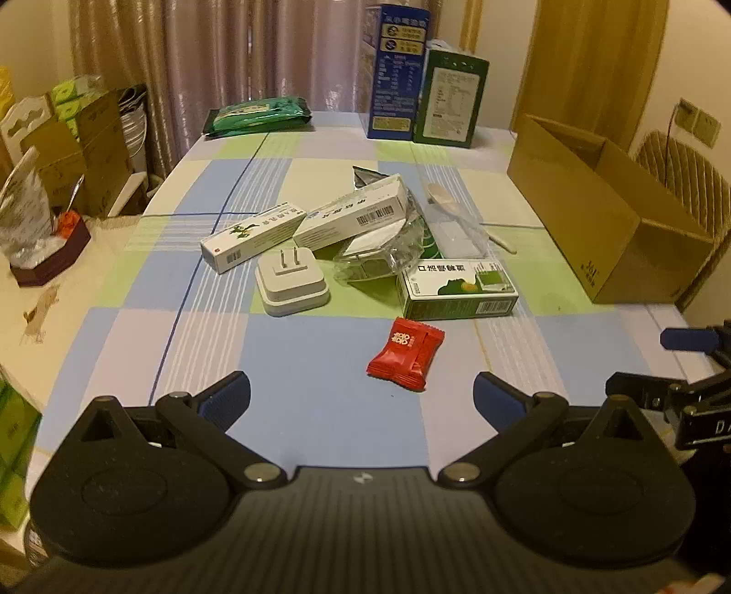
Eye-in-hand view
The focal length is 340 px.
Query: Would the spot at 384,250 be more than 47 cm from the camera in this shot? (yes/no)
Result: No.
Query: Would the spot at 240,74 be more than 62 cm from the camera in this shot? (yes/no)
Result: Yes.
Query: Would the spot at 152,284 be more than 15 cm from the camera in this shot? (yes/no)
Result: Yes.
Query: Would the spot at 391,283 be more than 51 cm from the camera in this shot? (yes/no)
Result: No.
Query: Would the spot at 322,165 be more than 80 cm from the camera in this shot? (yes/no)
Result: No.
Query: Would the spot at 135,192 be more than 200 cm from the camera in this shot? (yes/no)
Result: No.
